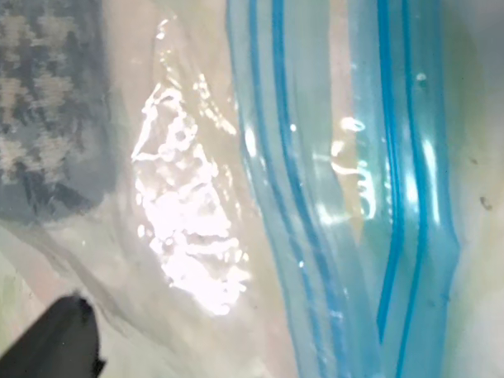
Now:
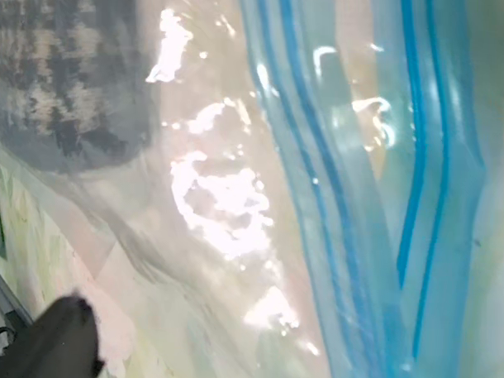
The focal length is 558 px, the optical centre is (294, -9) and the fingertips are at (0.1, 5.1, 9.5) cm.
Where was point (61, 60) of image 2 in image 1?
[27, 110]
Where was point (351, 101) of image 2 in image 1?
[333, 162]
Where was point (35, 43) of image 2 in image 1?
[0, 91]
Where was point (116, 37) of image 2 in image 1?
[84, 85]
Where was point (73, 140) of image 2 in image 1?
[38, 190]
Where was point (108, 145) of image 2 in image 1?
[75, 196]
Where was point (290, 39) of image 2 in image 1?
[278, 98]
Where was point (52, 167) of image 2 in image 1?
[16, 217]
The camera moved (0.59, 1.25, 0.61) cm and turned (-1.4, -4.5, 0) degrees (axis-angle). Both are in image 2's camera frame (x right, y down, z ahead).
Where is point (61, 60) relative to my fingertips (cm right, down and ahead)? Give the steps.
Match in image 1: (27, 110)
Lens distortion: small, but non-square pixels can throw off triangulation
Depth ≈ 23.5 cm
Right of the camera ≈ -9.8 cm
Down from the camera ≈ 2.7 cm
From the fingertips = (right, down, depth) - fingertips = (-9.8, 2.7, 23.5) - (0.1, 5.1, 9.5) = (-9.9, -2.4, 14.0) cm
Is that point where the fingertips would close? no
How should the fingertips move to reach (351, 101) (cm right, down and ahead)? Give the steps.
Match in image 1: (333, 162)
Lens distortion: small, but non-square pixels can throw off triangulation
Depth ≈ 14.9 cm
Right of the camera ≈ 1.5 cm
Down from the camera ≈ 2.7 cm
From the fingertips = (right, down, depth) - fingertips = (1.5, 2.7, 14.9) - (0.1, 5.1, 9.5) = (1.4, -2.4, 5.4) cm
Is that point where the fingertips would close? no
